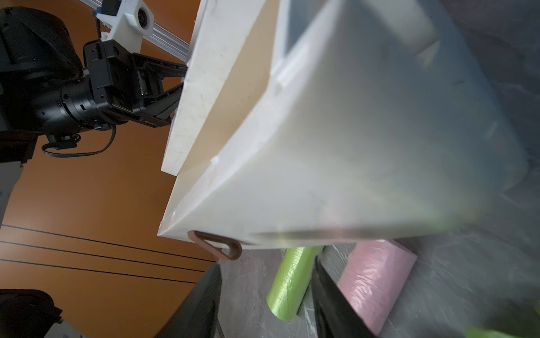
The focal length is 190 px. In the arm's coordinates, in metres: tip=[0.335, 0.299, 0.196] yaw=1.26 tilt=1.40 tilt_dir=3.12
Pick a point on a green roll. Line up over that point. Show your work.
Green roll: at (291, 282)
Where the gripper would land: (446, 311)
Gap right in the picture ≈ -0.156 m
Gap up in the picture ≈ 0.048 m
Picture right, in the arm's axes = (cos(yaw), sin(yaw)) = (cos(1.26), sin(1.26)) = (0.306, 0.952)
Picture up, in the arm's axes = (-sin(yaw), cos(yaw)) = (-0.952, 0.306)
Move = gap right × picture right + gap up × picture up = -0.156 × (0.306, 0.952) + 0.048 × (-0.952, 0.306) = (-0.093, -0.134) m
New position = tip + move = (0.335, 0.299) + (-0.093, -0.134) = (0.242, 0.165) m
Length of the move = √((-0.093)² + (-0.134)²) = 0.163 m
Lined up to begin with (within 0.02 m)? 0.163 ≥ 0.02, so no
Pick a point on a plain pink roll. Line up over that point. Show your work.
Plain pink roll: at (381, 262)
Where the gripper would land: (446, 311)
Gap right in the picture ≈ -0.016 m
Gap up in the picture ≈ 0.035 m
Picture right, in the arm's axes = (cos(yaw), sin(yaw)) = (cos(1.26), sin(1.26)) = (0.306, 0.952)
Picture up, in the arm's axes = (-sin(yaw), cos(yaw)) = (-0.952, 0.306)
Move = gap right × picture right + gap up × picture up = -0.016 × (0.306, 0.952) + 0.035 × (-0.952, 0.306) = (-0.038, -0.005) m
New position = tip + move = (0.335, 0.299) + (-0.038, -0.005) = (0.297, 0.294) m
Length of the move = √((-0.038)² + (-0.005)²) = 0.038 m
Lined up to begin with (within 0.02 m)? 0.038 ≥ 0.02, so no
